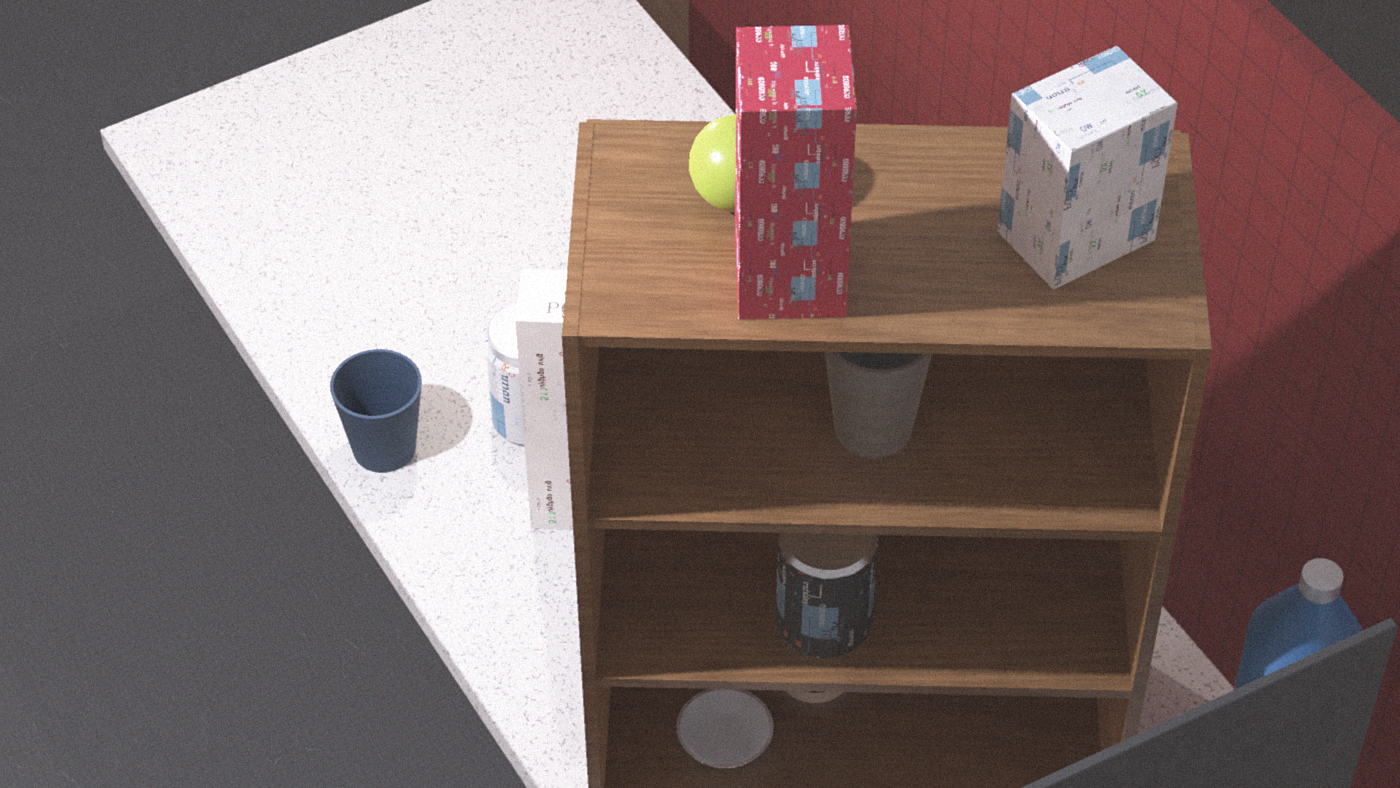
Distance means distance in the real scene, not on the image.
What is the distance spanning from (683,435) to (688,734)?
379mm

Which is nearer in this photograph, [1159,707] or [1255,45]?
[1255,45]

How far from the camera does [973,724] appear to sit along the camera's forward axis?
2454 millimetres

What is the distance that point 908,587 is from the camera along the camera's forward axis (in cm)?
230.3

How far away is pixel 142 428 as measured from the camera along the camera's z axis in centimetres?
352.2

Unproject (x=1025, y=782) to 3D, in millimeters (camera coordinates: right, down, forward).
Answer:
(266, 317, 2416)

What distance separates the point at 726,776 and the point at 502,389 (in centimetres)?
41.7

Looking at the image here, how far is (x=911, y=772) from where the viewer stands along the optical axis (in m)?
2.42

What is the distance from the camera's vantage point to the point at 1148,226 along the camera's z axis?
6.525 ft

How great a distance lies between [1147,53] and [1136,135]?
22.64 inches

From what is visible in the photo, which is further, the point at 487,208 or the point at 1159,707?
the point at 487,208

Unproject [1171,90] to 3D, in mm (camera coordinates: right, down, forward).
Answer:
(391, -252, 2452)

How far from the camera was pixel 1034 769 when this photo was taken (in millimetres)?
2424

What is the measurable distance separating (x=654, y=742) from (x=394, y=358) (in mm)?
433

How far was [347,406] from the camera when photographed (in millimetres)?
2633

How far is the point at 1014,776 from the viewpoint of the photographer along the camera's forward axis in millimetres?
2420

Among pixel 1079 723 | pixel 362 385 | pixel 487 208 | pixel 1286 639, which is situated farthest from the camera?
pixel 487 208

